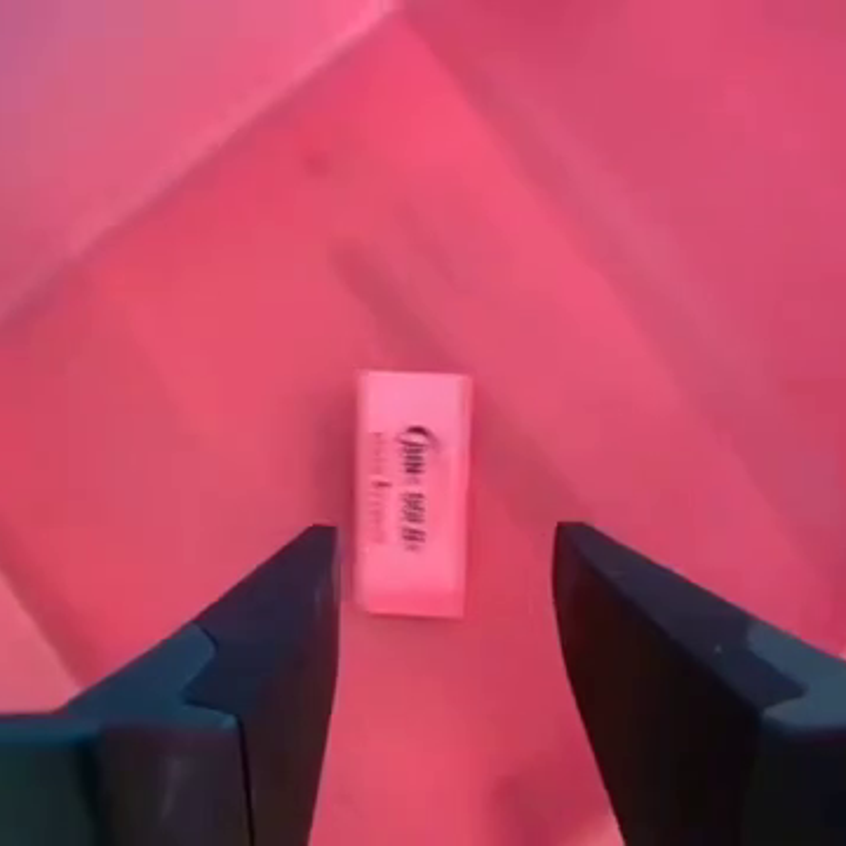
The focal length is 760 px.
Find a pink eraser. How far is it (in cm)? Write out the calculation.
Location: (412, 403)
Edge pixels: (407, 613), (415, 374)
Size in the image = √((415 - 407)² + (613 - 374)²) = 239 px
Actual size ≈ 4.9 cm
Distance = focal length × actual size / size in the image = 760 × 4.9 / 239 = 15.6 cm
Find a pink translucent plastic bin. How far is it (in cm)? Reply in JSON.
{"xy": [10, 304], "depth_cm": 16.8}
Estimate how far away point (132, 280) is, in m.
0.166
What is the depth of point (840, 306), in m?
0.155
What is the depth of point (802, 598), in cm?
15.6
